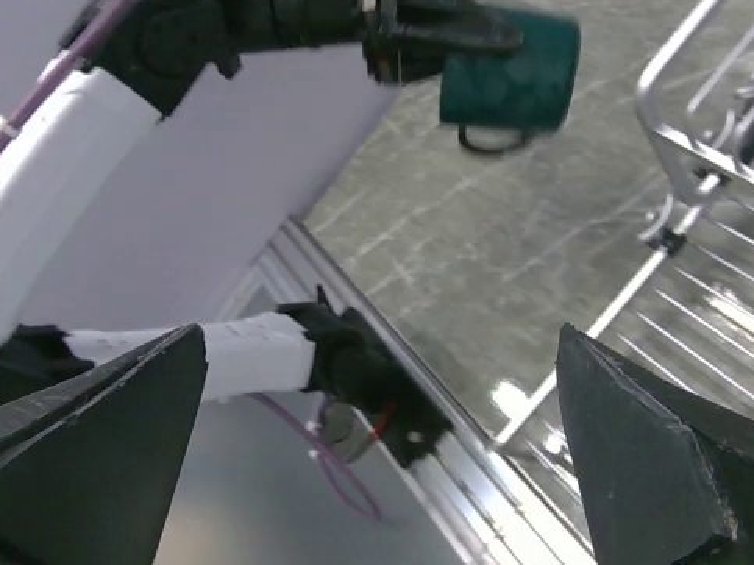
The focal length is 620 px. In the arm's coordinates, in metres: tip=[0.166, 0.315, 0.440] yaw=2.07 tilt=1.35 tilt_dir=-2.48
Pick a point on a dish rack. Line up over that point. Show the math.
Dish rack: at (753, 308)
Going straight down, the gripper lands at: (723, 479)
Error right in the picture ≈ 0.048 m
Error up in the picture ≈ 0.129 m
Picture right, in the arm's axes = (cos(yaw), sin(yaw)) = (cos(2.07), sin(2.07)) = (-0.479, 0.878)
Picture up, in the arm's axes = (-sin(yaw), cos(yaw)) = (-0.878, -0.479)
Move = error right × picture right + error up × picture up = 0.048 × (-0.479, 0.878) + 0.129 × (-0.878, -0.479) = (-0.136, -0.020) m
Goal = tip + move = (0.166, 0.315) + (-0.136, -0.020) = (0.030, 0.295) m
Length of the move = √((-0.136)² + (-0.020)²) = 0.137 m
Lined up before moving (within 0.02 m)? 0.137 ≥ 0.02, so no
